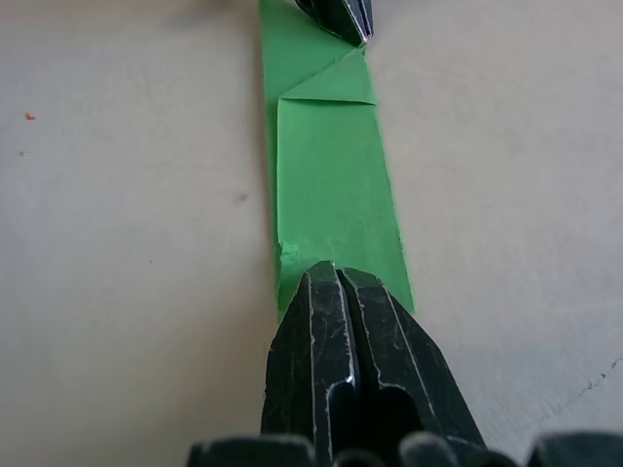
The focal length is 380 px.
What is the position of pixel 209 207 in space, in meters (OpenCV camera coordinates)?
(-0.032, -0.007, 0.121)

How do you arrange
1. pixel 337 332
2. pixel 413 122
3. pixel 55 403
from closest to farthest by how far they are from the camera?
pixel 337 332 → pixel 55 403 → pixel 413 122

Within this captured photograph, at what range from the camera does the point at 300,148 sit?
4.94 inches

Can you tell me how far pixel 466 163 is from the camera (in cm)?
12.1

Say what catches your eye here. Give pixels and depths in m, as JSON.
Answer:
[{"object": "strip", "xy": [326, 184], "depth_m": 0.120}]

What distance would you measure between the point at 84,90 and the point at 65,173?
1.47 inches

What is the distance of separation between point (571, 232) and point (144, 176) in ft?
0.442

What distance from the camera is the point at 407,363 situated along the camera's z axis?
0.202ft

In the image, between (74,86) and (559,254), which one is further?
(74,86)

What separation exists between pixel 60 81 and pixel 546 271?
0.599 ft

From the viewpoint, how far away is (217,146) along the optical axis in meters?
0.131

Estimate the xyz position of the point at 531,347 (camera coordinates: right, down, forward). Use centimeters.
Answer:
(5.7, 3.0, 9.7)

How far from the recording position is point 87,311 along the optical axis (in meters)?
0.108

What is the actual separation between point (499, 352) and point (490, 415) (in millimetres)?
16

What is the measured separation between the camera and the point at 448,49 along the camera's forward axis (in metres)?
0.139

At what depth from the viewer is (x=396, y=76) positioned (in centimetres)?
13.5

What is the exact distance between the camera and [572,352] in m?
0.096

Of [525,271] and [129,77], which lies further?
[129,77]
